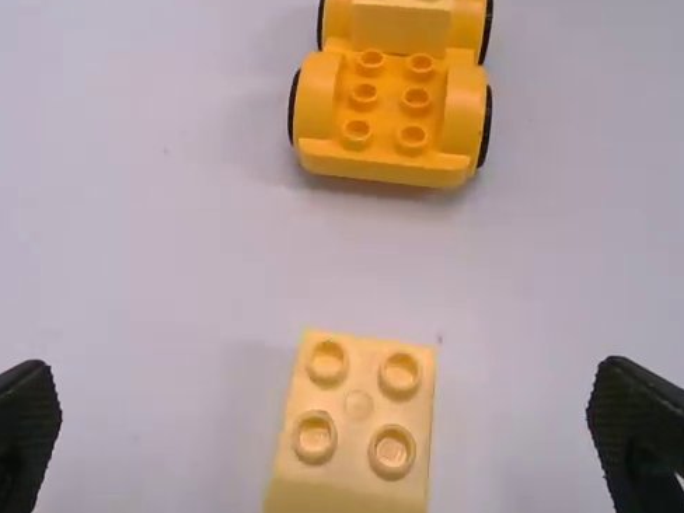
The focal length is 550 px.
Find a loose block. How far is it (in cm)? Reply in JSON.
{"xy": [352, 499], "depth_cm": 10.8}
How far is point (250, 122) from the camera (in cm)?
19.7
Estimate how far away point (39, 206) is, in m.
0.178
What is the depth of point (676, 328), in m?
0.147
